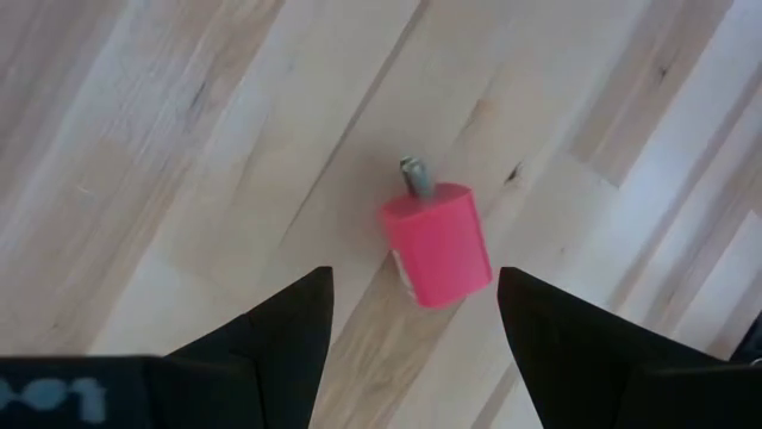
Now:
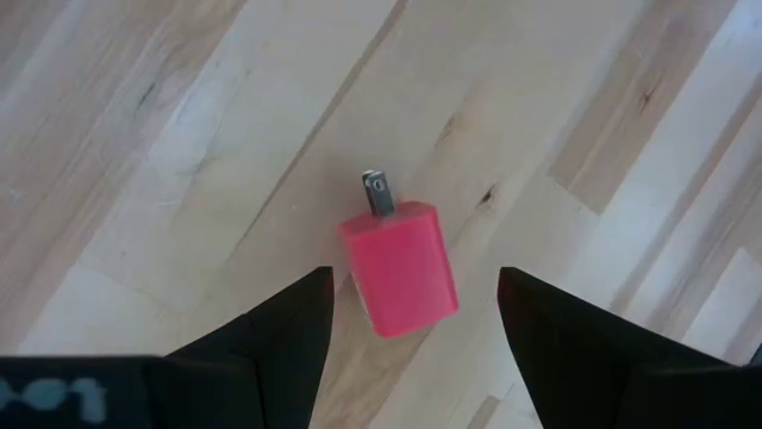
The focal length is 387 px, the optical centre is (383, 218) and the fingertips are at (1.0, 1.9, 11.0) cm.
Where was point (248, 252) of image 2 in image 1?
[297, 234]
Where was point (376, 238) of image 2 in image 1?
[416, 220]
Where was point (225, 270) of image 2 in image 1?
[278, 252]
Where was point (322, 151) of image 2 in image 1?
[361, 138]
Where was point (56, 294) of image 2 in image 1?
[128, 286]
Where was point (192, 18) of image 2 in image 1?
[235, 19]
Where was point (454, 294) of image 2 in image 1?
[488, 267]
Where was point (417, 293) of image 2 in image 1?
[457, 268]
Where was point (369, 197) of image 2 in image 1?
[407, 180]
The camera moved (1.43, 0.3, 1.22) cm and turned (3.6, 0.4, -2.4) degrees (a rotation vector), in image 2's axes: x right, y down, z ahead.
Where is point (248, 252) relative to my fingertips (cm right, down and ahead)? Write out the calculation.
Same point in image 1: (297, 234)
Lens distortion: small
With the camera's turn undone = (297, 234) rotated by (-3.6, -0.4, 2.4) degrees = (293, 255)
Disparity in x = 293 − 248 = 45 px
Pixels from centre = 293 − 383 = -90 px
Depth = (focal length × move right − pixels from centre × move ahead) ÷ disparity = (387 × 1.43 − (-90) × 1.22) ÷ 45 = (553.41 − (-109.8)) ÷ 45 = 663.21 ÷ 45 = 14.7 cm
Right of the camera = (x − centre x) × depth ÷ focal length = (248 − 383) × 14.7 ÷ 387 = -5.1 cm
Down from the camera = (y − centre y) × depth ÷ focal length = (252 − 218) × 14.7 ÷ 387 = 1.3 cm
From the fingertips = (right, down, depth) − fingertips = (-5.1, 1.3, 14.7) − (1.0, 1.9, 11.0) = (-6.1, -0.6, 3.7) cm
Would the fingertips close on that exact spot? no
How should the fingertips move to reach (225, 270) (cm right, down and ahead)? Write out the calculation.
Same point in image 1: (278, 252)
Lens distortion: small
With the camera's turn undone = (278, 252) rotated by (-3.6, -0.4, 2.4) degrees = (272, 272)
Disparity in x = 272 − 225 = 47 px
Pixels from centre = 272 − 383 = -111 px
Depth = (focal length × move right − pixels from centre × move ahead) ÷ disparity = (387 × 1.43 − (-111) × 1.22) ÷ 47 = (553.41 − (-135.42)) ÷ 47 = 688.83 ÷ 47 = 14.7 cm
Right of the camera = (x − centre x) × depth ÷ focal length = (225 − 383) × 14.7 ÷ 387 = -6.0 cm
Down from the camera = (y − centre y) × depth ÷ focal length = (270 − 218) × 14.7 ÷ 387 = 2.0 cm
From the fingertips = (right, down, depth) − fingertips = (-6.0, 2.0, 14.7) − (1.0, 1.9, 11.0) = (-7.0, 0.1, 3.7) cm
Would the fingertips close on that exact spot? no
